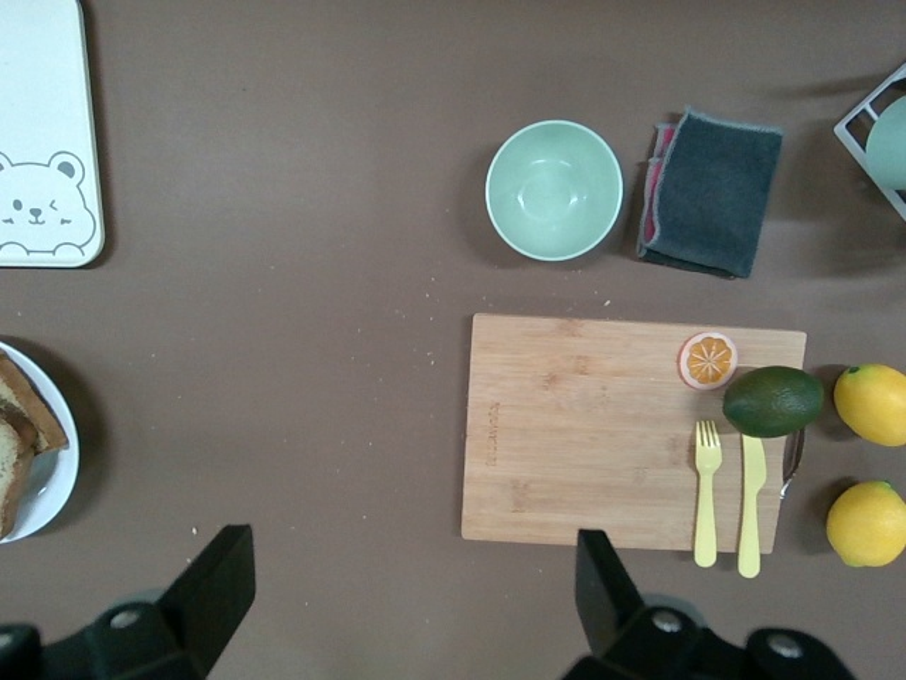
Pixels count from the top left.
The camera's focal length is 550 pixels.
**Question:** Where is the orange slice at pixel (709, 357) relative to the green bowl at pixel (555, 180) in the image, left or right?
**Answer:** right

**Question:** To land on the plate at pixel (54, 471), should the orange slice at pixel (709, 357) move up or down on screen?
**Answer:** down

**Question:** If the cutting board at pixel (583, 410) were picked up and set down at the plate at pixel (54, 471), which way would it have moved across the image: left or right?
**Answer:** left

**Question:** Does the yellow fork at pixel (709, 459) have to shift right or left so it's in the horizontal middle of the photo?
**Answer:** left

